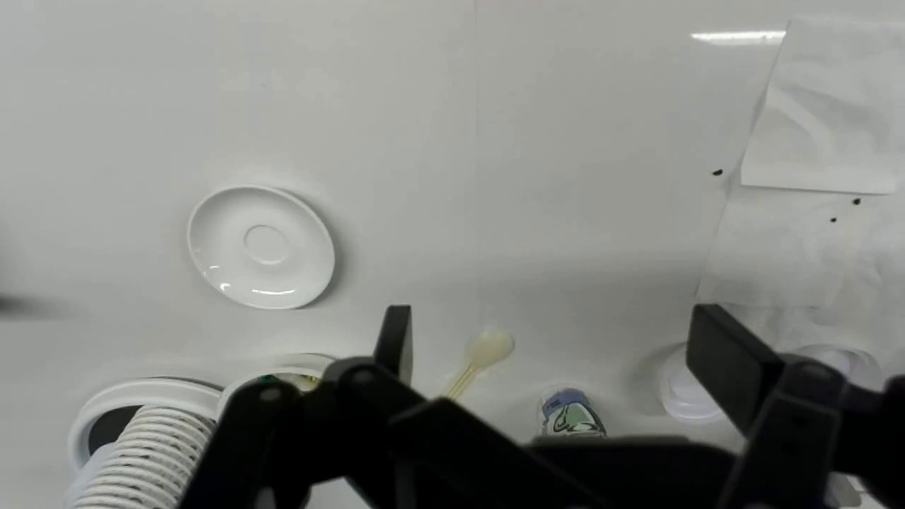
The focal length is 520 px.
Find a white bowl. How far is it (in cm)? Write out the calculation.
Location: (262, 252)
Edge pixels: (189, 247), (333, 247)
Size in pixels = 333 − 189 = 144 px
True size ≈ 11.9 cm
Distance = focal length × true size ÷ size in pixels = 520 × 11.9 ÷ 144 = 43.0 cm
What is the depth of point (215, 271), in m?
0.444
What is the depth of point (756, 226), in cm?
42.4
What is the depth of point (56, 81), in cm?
38.0
